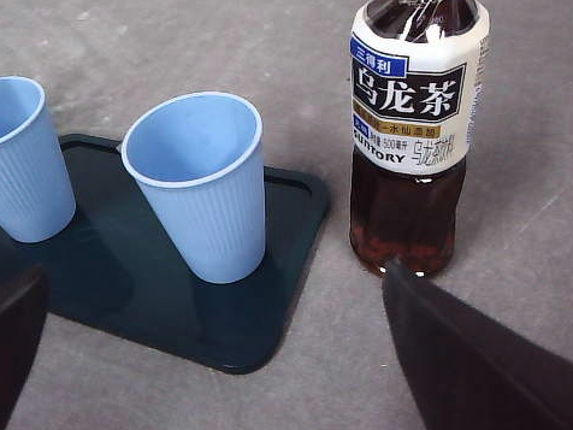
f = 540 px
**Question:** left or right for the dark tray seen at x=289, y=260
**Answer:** right

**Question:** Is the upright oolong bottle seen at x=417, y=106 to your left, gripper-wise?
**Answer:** no

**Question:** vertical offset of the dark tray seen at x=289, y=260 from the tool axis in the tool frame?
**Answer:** down: 125 millimeters

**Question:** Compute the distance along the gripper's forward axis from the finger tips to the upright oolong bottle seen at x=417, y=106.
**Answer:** around 127 millimeters

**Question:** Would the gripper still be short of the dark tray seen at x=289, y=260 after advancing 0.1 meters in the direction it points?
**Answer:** yes

